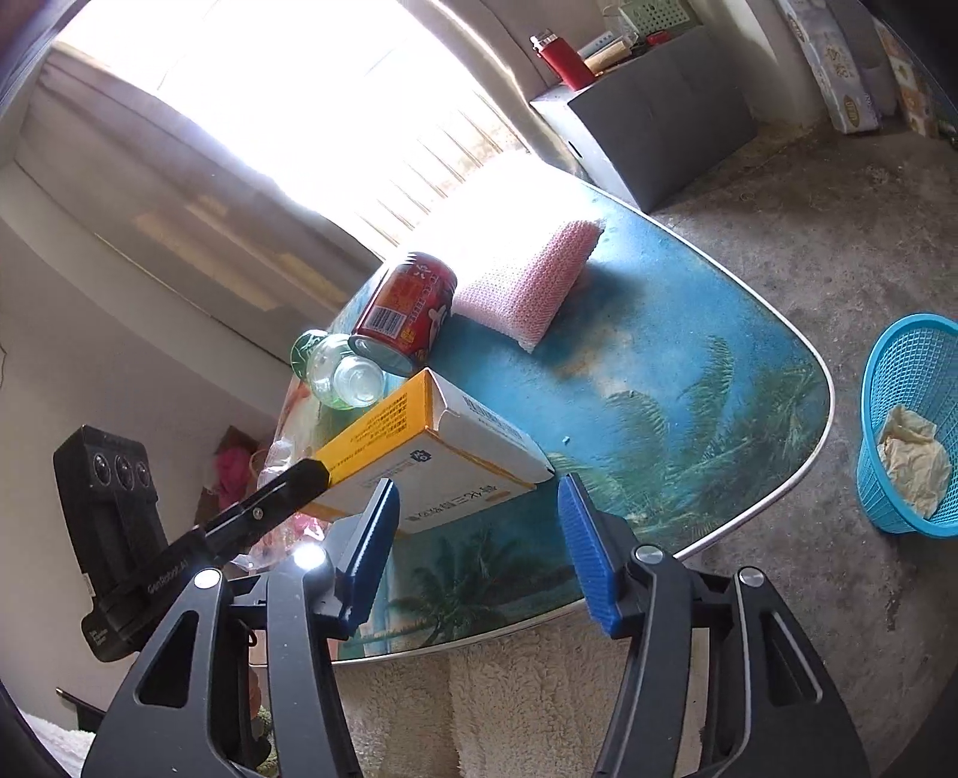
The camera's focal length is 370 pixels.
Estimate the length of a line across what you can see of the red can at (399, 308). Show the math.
True size ≈ 6.1 cm
Opposite edges: (373, 294), (439, 329)
Apparent size = √((439 - 373)² + (329 - 294)²) = 75 px
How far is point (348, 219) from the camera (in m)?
2.081
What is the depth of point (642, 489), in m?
0.136
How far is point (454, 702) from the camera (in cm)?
15.3
